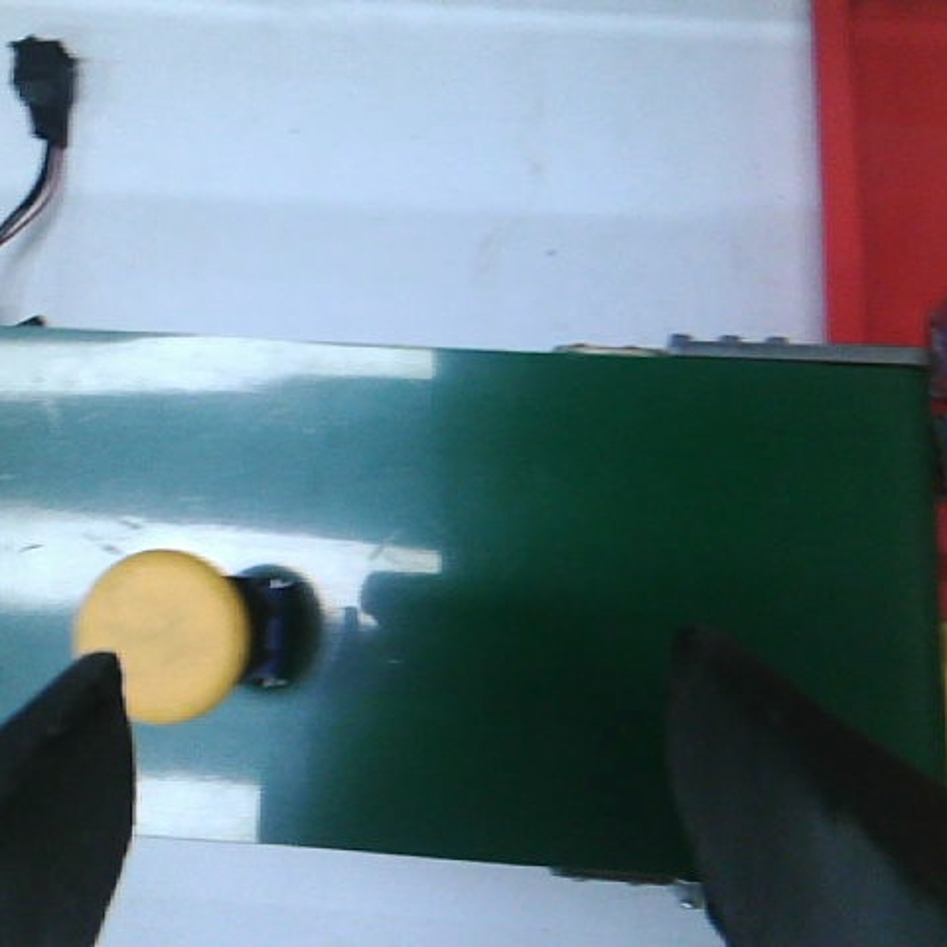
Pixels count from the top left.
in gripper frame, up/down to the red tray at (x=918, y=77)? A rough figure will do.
73 mm up

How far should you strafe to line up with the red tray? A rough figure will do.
196 mm to the right

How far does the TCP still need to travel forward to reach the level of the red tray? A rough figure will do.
303 mm

